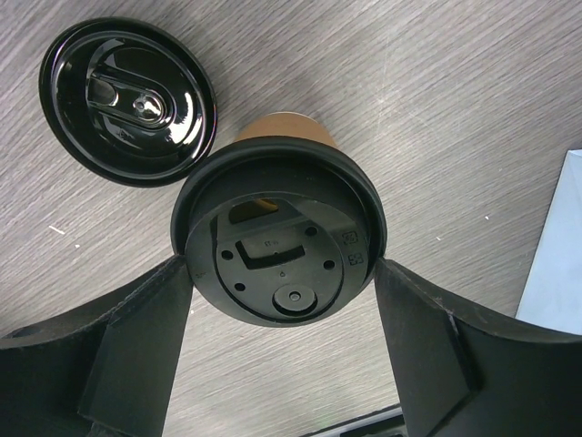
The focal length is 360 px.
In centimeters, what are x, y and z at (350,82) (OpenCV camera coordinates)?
(3.3, -7.7, 20.0)

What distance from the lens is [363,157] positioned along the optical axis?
0.733ft

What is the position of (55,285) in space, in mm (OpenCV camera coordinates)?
(-192, 53, 287)

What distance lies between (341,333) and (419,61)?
0.725ft

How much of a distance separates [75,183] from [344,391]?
0.30 m

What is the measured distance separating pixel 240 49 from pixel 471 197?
6.78 inches

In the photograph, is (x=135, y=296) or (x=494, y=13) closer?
(x=135, y=296)

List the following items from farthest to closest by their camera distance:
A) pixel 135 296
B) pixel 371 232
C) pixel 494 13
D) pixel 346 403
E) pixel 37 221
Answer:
1. pixel 346 403
2. pixel 37 221
3. pixel 494 13
4. pixel 371 232
5. pixel 135 296

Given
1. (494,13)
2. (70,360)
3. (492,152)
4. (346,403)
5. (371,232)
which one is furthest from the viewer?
(346,403)

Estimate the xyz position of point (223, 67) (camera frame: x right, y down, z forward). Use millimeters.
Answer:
(-38, -84, 197)

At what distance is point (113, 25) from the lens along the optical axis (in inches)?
6.51

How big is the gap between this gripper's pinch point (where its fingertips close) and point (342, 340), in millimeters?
195

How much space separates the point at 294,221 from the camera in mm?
129

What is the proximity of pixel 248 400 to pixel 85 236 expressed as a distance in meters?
0.23

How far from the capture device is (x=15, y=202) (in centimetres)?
24.6

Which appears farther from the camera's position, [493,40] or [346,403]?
[346,403]

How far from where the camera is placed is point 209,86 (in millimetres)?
183

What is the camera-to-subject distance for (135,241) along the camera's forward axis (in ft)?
0.86

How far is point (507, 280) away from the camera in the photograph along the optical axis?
10.83 inches

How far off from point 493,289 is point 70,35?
1.051 ft

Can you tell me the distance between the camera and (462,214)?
0.801ft

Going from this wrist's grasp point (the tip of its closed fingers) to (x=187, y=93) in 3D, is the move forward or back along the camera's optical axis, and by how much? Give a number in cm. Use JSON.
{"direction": "forward", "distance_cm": 4.5}

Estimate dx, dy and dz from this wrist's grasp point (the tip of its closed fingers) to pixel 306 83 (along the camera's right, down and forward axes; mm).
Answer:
(11, -95, 51)

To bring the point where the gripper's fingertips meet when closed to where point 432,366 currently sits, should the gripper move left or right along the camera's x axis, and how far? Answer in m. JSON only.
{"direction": "right", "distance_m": 0.039}

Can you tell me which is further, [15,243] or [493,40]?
[15,243]

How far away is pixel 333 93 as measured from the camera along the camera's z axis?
0.20 meters

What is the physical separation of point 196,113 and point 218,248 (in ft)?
0.32
